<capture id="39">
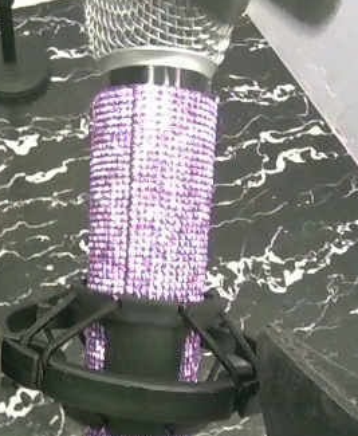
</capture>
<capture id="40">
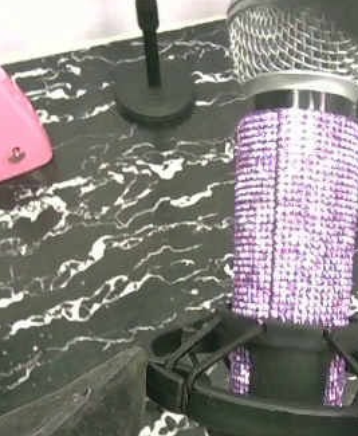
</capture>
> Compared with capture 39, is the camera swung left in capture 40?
Yes.
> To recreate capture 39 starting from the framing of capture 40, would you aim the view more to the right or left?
Right.
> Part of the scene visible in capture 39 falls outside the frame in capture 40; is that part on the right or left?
Right.
